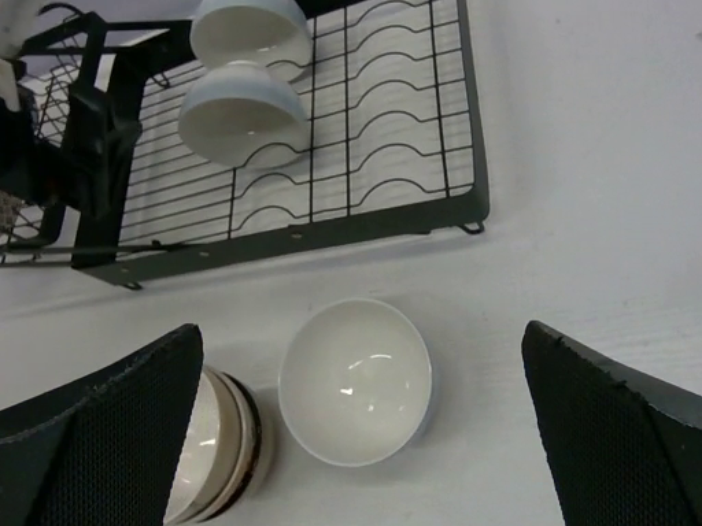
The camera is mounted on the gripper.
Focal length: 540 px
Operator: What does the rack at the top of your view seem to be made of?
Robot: Dark metal wire and bars
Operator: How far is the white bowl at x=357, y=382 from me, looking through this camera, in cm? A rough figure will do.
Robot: 44cm
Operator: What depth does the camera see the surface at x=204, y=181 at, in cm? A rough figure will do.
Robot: 59cm
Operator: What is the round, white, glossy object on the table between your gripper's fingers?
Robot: It is a white bowl.
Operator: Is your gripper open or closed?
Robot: It is open
